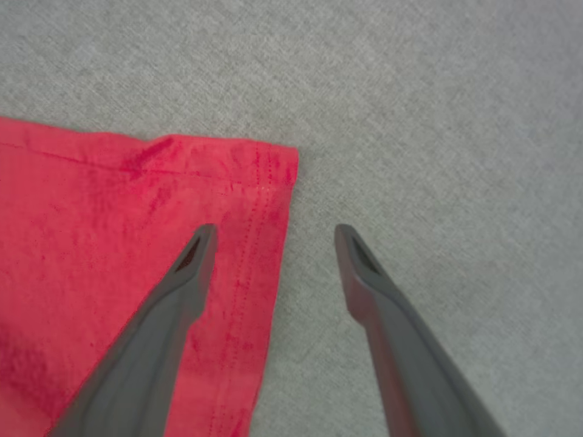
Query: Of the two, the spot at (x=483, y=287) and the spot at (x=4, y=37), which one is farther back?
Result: spot at (x=483, y=287)
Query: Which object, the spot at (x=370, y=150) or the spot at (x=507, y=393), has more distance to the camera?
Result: spot at (x=507, y=393)
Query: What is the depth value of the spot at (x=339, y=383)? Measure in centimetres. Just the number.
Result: 15.4
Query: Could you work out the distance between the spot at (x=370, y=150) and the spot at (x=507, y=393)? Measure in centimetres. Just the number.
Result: 16.8
